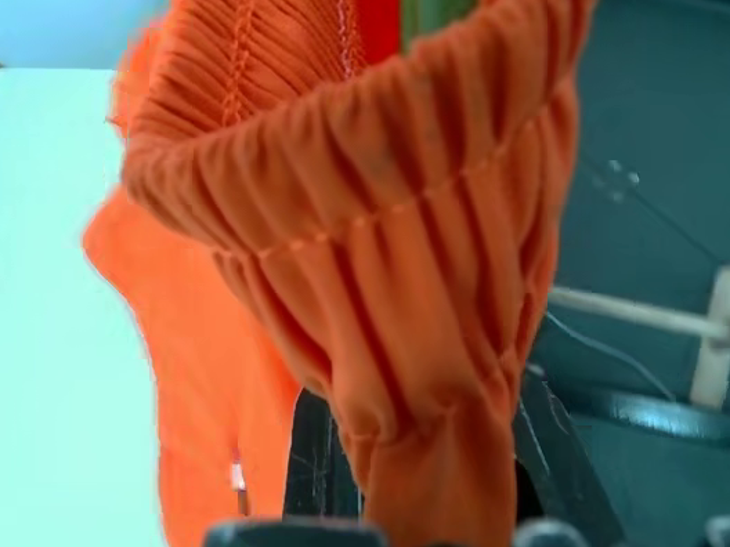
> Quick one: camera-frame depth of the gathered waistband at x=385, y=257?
About 69 millimetres
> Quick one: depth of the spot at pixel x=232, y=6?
About 102 millimetres
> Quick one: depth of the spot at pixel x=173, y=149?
About 76 millimetres
